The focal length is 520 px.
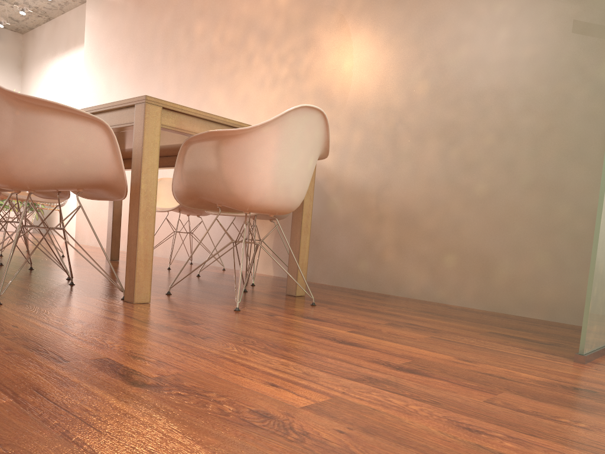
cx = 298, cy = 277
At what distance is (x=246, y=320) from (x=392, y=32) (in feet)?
7.55

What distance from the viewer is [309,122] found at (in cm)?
218

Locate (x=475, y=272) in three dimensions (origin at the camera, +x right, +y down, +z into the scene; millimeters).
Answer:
(987, -30, 2905)

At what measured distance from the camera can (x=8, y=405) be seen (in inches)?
34.7

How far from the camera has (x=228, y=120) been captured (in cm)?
231

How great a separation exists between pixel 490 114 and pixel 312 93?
4.42 ft

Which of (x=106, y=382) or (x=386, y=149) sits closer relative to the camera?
(x=106, y=382)

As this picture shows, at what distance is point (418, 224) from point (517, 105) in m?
0.83

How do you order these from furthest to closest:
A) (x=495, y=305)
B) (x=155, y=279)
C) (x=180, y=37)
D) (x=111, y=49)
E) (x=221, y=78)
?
(x=111, y=49) → (x=180, y=37) → (x=221, y=78) → (x=155, y=279) → (x=495, y=305)

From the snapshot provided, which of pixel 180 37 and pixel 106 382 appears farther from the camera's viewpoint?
pixel 180 37

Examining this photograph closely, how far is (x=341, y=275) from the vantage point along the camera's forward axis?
354cm

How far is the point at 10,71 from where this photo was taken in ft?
29.7

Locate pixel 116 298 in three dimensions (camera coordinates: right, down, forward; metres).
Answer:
(-0.76, 0.09, 2.17)

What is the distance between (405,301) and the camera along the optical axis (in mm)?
2994

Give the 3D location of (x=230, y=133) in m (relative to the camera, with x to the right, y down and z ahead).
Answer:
(-0.27, -0.57, 2.08)

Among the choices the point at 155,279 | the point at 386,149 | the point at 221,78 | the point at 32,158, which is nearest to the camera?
the point at 32,158

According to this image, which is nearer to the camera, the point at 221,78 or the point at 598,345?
the point at 598,345

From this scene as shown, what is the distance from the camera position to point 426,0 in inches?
122

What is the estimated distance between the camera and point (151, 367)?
1.19 m

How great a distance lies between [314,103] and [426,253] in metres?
1.40

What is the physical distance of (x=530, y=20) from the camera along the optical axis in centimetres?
270

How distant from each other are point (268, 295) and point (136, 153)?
3.33 ft

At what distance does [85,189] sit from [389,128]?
1.93 meters
